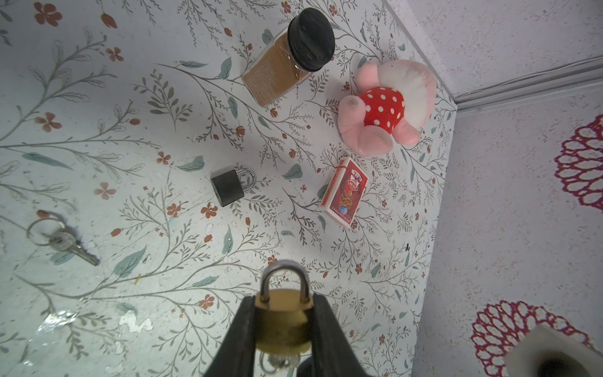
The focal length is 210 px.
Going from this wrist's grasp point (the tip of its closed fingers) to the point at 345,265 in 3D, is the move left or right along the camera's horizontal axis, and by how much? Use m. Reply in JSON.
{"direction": "right", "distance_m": 0.106}

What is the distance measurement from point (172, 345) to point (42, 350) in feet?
0.326

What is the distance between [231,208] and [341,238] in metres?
0.193

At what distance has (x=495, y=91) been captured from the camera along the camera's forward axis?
0.533 meters

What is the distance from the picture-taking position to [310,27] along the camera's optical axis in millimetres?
175

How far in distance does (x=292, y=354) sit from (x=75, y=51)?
0.856 feet

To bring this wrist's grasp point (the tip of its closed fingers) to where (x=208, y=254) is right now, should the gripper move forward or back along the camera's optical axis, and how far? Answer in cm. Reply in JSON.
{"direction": "forward", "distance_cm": 14.3}

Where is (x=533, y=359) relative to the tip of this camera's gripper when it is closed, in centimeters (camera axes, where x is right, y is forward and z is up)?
(11.6, 0.3, -2.3)

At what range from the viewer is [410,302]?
46.8 centimetres

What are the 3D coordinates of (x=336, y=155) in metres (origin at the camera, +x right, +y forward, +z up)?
(0.084, 0.338, 0.048)

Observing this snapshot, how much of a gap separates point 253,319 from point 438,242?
64.7 cm

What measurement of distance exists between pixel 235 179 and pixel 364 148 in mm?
186

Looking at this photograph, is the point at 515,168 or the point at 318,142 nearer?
the point at 318,142

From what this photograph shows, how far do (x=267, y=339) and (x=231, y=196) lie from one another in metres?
0.180

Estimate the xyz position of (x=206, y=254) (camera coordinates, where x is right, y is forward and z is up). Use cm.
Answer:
(-8.7, 23.6, -7.0)

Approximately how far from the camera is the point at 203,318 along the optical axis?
0.774 feet

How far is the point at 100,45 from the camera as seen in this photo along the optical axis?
185 mm

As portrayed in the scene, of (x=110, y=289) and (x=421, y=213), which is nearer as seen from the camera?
(x=110, y=289)

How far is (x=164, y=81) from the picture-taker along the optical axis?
211 mm

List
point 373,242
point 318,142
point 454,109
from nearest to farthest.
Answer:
point 318,142, point 373,242, point 454,109

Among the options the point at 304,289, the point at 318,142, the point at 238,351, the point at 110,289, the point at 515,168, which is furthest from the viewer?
the point at 515,168

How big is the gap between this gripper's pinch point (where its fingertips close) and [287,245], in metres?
0.200

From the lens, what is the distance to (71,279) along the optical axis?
7.03 inches

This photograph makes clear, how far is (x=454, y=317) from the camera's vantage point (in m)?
0.491

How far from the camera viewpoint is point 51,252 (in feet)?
0.565

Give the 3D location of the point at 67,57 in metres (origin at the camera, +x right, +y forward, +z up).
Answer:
(-0.179, 0.174, 0.100)

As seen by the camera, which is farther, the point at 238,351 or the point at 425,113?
the point at 425,113
